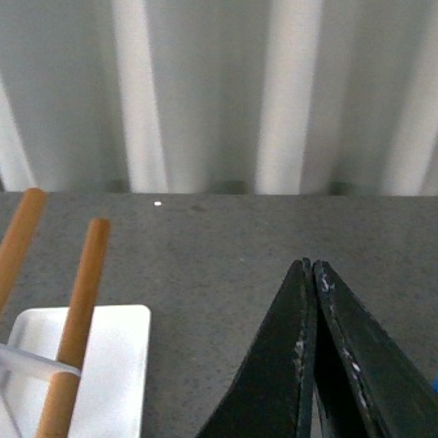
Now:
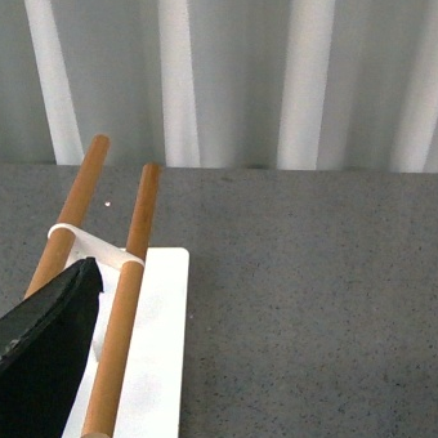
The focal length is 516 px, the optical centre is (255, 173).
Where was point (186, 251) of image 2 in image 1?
[146, 309]
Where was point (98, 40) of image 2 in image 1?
[43, 52]
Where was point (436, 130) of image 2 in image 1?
[434, 151]
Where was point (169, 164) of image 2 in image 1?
[132, 189]
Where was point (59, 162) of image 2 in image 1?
[7, 189]
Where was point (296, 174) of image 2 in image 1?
[277, 200]
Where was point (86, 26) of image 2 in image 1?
[27, 37]
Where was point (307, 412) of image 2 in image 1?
out of view
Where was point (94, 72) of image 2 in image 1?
[40, 89]
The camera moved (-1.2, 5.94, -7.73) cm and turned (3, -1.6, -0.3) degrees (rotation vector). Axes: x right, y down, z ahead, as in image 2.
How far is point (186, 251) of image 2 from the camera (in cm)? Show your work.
Same point in image 1: (146, 309)
Lens distortion: small
With the camera's turn undone = (146, 309) rotated by (-3, 1.6, 0.3) degrees = (159, 337)
Parallax in y = 337 − 251 = 86 px
Pixels from centre = 337 − 173 = 164 px
Depth = (focal length × move down − pixels from centre × move ahead) / parallax = (516 × 5.94 − 164 × (-7.73)) / 86 = (3065.04 − (-1267.72)) / 86 = 4332.76 / 86 = 50.4 cm
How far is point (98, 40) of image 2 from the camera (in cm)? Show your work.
Same point in image 1: (43, 52)
Lens distortion: small
With the camera's turn undone = (43, 52) rotated by (-3, 1.6, 0.3) degrees = (62, 80)
Parallax in y = 80 − 40 = 40 px
Pixels from centre = 80 − 173 = -93 px
Depth = (focal length × move down − pixels from centre × move ahead) / parallax = (516 × 5.94 − (-93) × (-7.73)) / 40 = (3065.04 − 718.89) / 40 = 2346.15 / 40 = 58.7 cm
